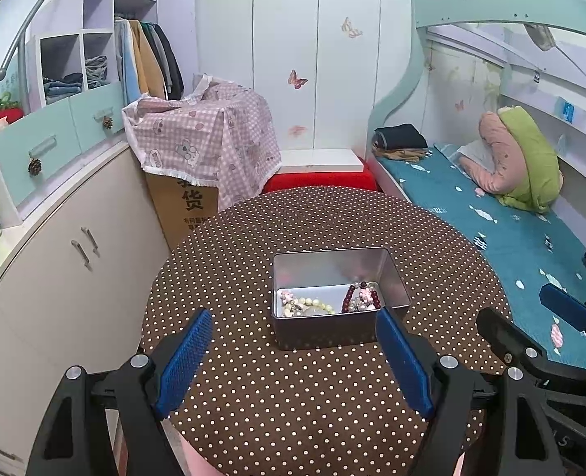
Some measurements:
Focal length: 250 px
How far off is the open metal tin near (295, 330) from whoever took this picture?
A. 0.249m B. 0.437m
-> A.
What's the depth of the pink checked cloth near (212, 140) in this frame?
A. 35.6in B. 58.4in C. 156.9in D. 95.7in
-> A.
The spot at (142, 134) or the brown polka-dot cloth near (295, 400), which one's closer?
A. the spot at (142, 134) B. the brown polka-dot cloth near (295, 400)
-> B.
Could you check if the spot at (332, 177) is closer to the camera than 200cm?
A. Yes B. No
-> A.
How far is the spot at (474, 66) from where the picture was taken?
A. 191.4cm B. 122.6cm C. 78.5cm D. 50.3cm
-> B.
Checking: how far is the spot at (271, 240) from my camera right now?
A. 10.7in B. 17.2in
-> B.
